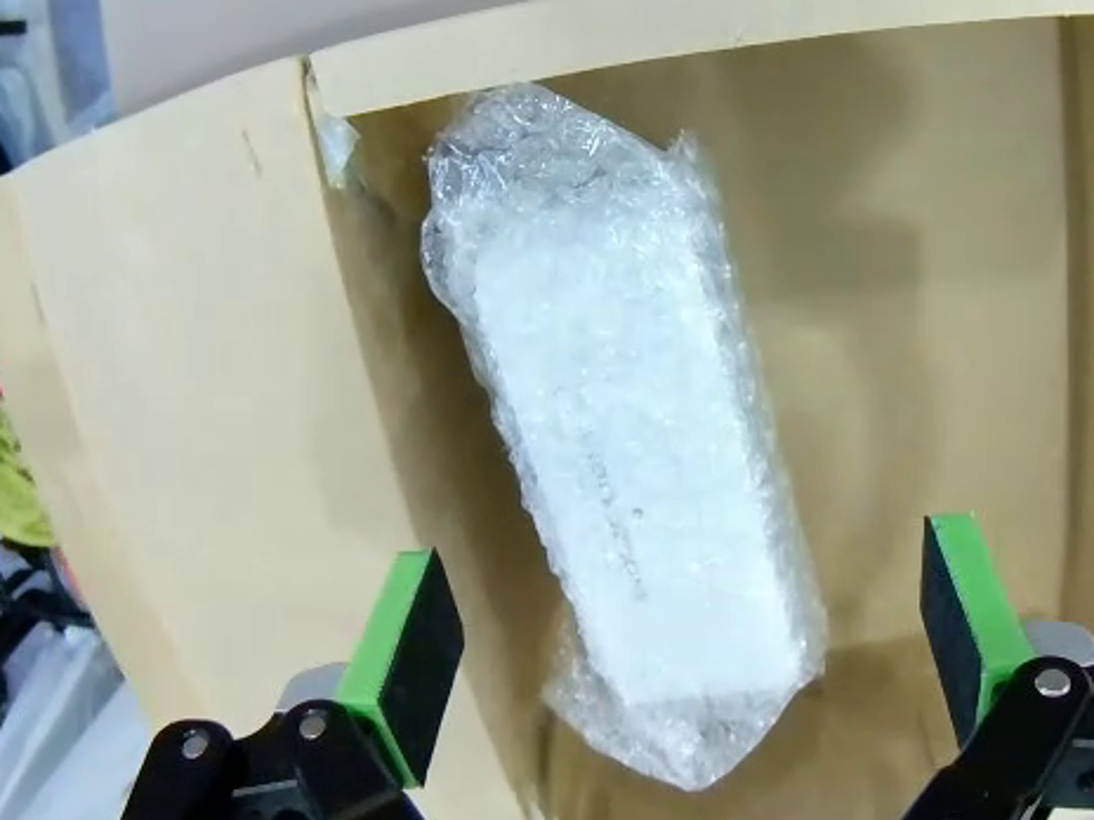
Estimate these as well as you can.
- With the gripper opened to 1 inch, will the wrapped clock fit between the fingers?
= No
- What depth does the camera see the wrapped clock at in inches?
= 7.0
